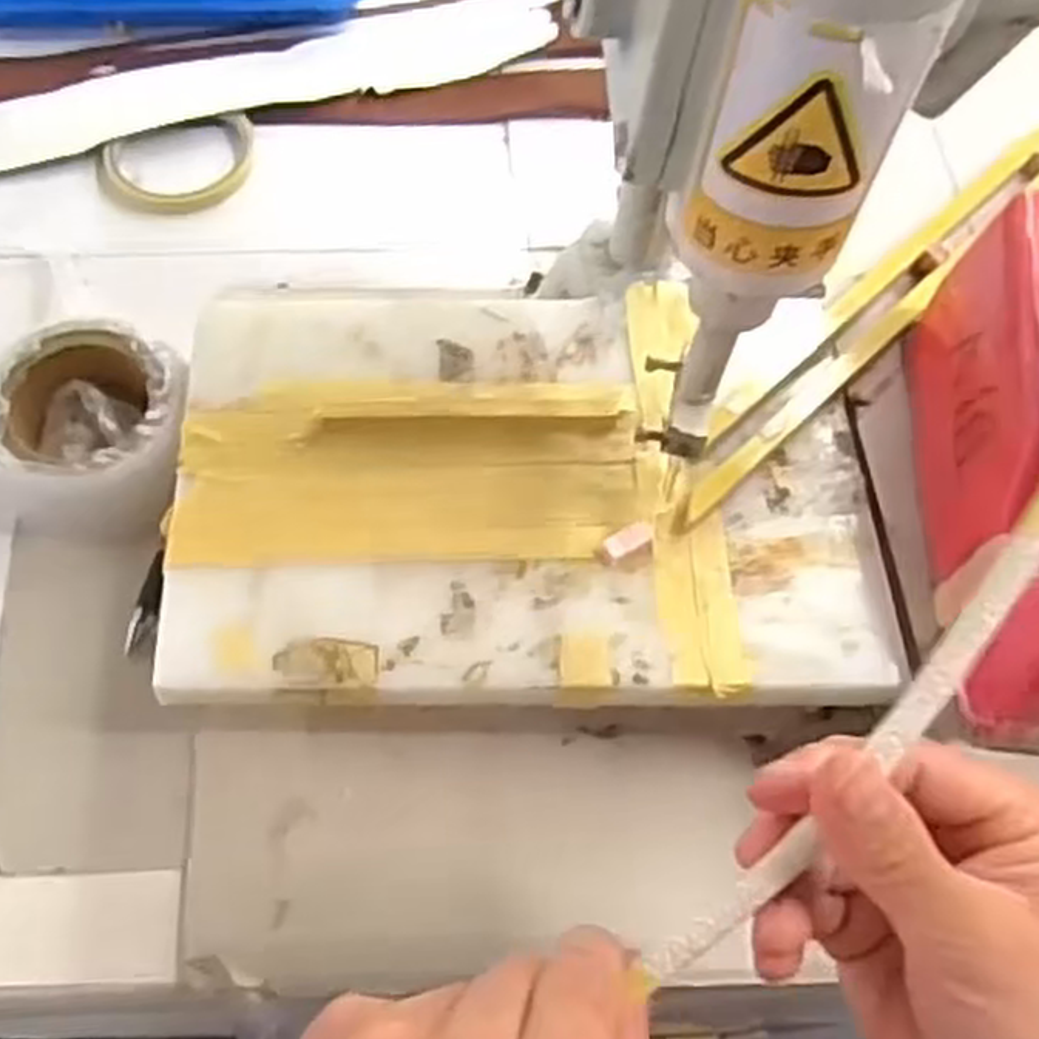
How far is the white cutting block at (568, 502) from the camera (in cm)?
49.5
